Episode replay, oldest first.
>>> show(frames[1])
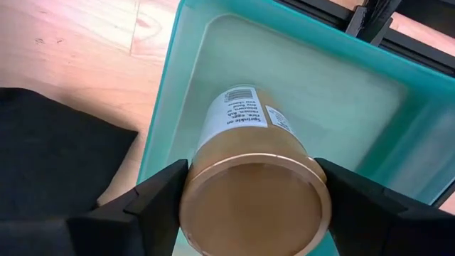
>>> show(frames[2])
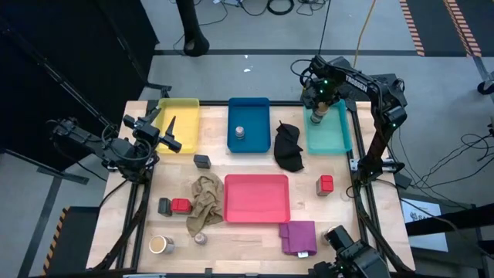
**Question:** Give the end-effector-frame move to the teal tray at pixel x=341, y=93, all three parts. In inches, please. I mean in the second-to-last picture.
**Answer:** 3.2 inches right / 0.7 inches up / 3.6 inches forward

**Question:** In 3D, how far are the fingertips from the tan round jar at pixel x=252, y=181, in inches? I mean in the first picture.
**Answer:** 0.8 inches

